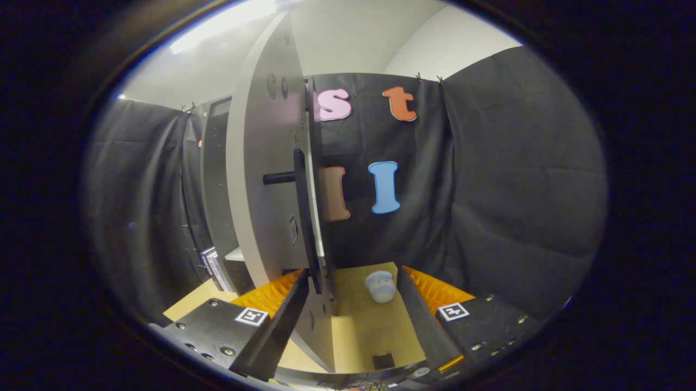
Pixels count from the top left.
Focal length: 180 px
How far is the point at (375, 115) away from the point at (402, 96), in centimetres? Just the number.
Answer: 21.4
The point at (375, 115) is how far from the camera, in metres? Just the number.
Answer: 0.750
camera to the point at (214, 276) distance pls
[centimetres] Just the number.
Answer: 60.1
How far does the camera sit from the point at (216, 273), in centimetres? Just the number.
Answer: 60.0
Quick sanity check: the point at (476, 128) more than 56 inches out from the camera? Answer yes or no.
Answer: No
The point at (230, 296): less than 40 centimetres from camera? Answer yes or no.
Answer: No
